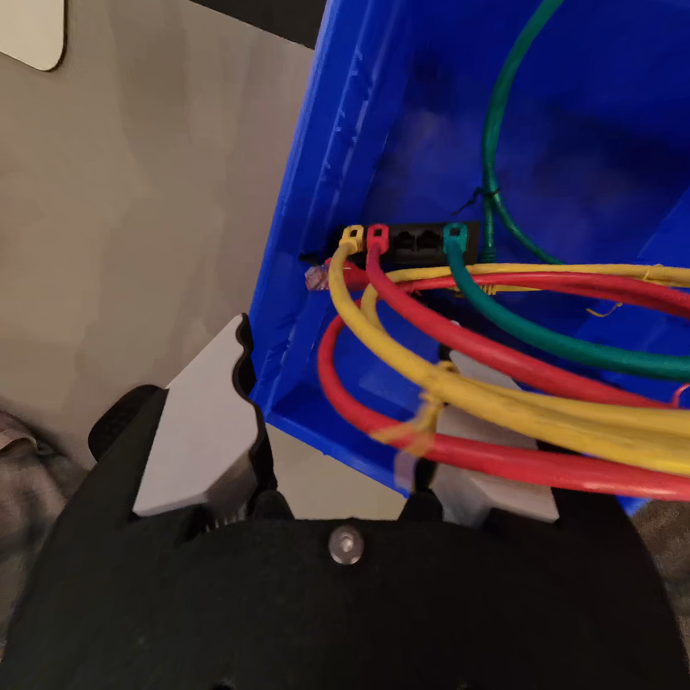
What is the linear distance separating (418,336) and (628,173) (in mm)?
161

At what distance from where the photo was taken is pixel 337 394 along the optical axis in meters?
0.09

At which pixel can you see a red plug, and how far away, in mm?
(377, 235), 159 mm

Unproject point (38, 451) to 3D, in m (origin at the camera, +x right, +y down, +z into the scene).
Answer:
(-0.453, 0.158, 0.428)

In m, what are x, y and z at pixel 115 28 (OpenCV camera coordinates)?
(-0.186, -0.256, 0.234)

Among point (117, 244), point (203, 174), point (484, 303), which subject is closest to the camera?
point (484, 303)

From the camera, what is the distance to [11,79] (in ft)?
0.90

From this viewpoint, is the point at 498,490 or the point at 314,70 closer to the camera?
the point at 498,490

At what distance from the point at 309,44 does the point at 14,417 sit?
2.090 feet

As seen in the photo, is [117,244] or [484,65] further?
[117,244]

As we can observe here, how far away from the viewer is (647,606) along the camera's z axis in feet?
0.15

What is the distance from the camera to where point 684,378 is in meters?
0.06

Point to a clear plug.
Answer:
[317, 278]

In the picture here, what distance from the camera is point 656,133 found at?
0.16 m

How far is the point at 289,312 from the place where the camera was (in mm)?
193

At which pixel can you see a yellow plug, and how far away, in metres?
(353, 235), 0.166 metres

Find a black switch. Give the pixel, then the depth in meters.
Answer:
[414, 244], 0.161 meters

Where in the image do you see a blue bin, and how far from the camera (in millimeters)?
[336,156], 158 millimeters

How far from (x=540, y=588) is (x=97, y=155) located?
0.41 meters

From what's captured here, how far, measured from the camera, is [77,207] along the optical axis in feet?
0.98

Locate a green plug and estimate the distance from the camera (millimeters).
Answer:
[454, 235], 142 millimeters

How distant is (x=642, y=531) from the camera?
100.4 centimetres

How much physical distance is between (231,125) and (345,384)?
237 mm
